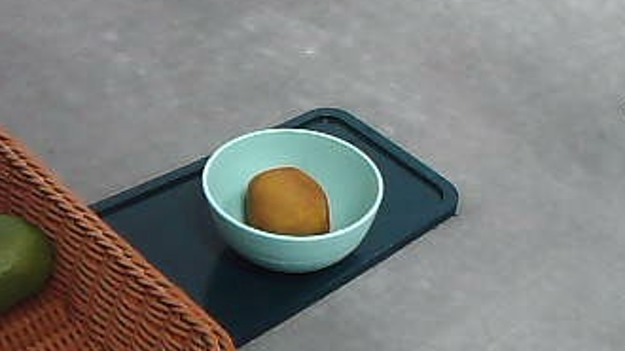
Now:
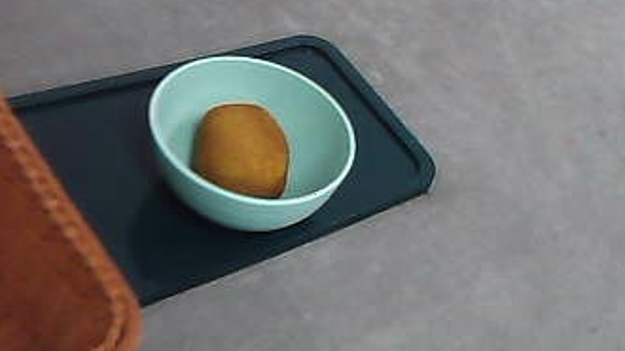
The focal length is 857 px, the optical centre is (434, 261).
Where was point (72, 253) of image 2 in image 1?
[165, 305]
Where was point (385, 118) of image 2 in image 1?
[404, 161]
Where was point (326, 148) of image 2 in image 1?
[358, 187]
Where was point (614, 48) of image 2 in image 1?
[595, 62]
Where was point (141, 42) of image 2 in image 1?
[181, 144]
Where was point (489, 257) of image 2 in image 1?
[523, 255]
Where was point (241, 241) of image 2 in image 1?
[302, 283]
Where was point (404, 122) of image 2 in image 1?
[421, 160]
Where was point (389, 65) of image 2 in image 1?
[397, 117]
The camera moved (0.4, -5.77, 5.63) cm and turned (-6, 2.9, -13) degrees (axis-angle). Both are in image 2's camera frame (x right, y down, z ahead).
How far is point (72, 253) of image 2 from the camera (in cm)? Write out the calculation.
Same point in image 1: (165, 305)
Lens distortion: small
With the camera's turn undone = (165, 305) rotated by (6, -2.9, 13) degrees = (123, 148)
Shift in y = 148 − 253 = -105 px
Pixels from centre = 148 − 261 = -113 px
Depth = (focal length × move down − pixels from centre × move ahead) ÷ shift = (857 × (-5.77) − (-113) × 5.63) ÷ (-105) = (-4944.89 − (-636.19)) ÷ (-105) = -4308.7 ÷ (-105) = 41.0 cm
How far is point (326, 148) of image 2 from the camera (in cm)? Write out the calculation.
Same point in image 1: (358, 187)
Lens distortion: small
With the camera's turn undone = (358, 187) rotated by (6, -2.9, 13) degrees = (342, 75)
Shift in y = 75 − 148 = -73 px
Pixels from centre = 75 − 261 = -186 px
Depth = (focal length × move down − pixels from centre × move ahead) ÷ shift = (857 × (-5.77) − (-186) × 5.63) ÷ (-73) = (-4944.89 − (-1047.18)) ÷ (-73) = -3897.71 ÷ (-73) = 53.4 cm
